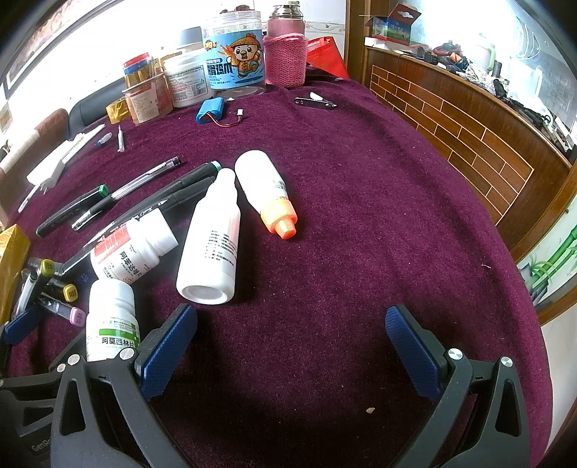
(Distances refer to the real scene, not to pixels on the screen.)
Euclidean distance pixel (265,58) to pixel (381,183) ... 31.5 cm
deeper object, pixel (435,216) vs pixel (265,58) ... Pixel (265,58)
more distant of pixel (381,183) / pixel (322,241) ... Pixel (381,183)
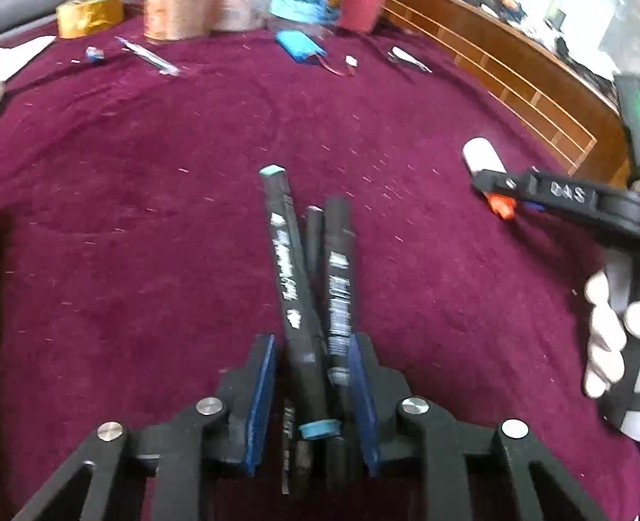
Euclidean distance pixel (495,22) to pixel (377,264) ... 99.6 cm
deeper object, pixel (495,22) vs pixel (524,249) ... Pixel (495,22)
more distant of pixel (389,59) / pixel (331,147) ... Pixel (389,59)
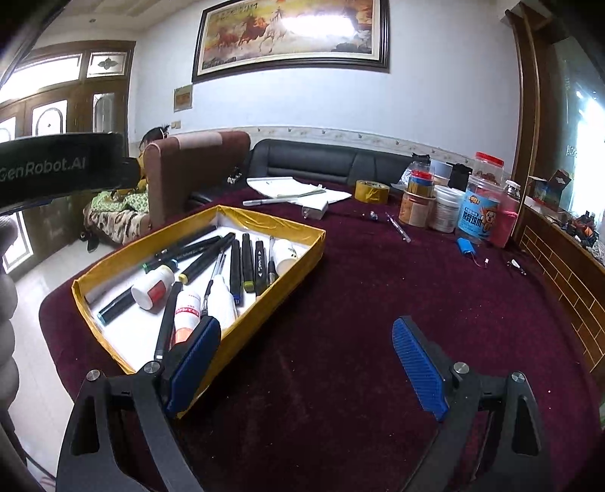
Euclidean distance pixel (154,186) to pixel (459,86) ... 225.5 cm
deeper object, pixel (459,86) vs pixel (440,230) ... Pixel (459,86)
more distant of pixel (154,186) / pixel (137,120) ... Pixel (137,120)
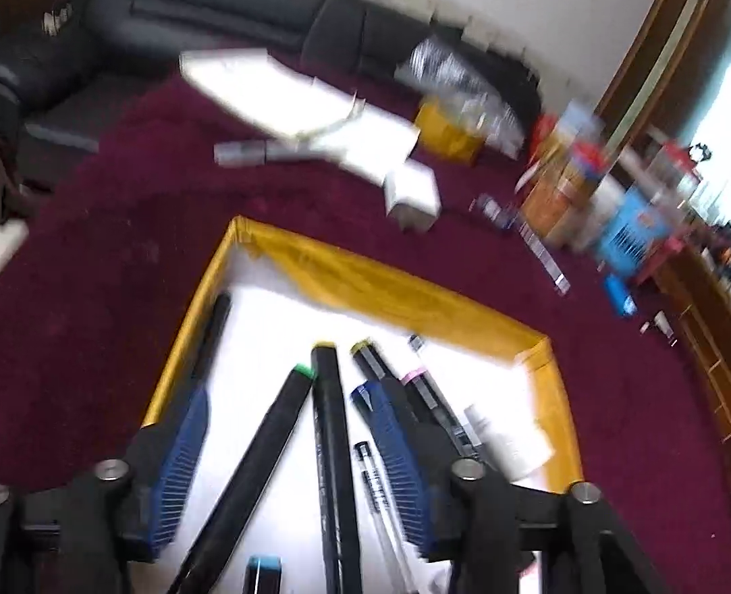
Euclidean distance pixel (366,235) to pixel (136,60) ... 117.7 cm
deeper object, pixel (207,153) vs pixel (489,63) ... Pixel (489,63)
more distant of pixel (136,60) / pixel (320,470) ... Pixel (136,60)
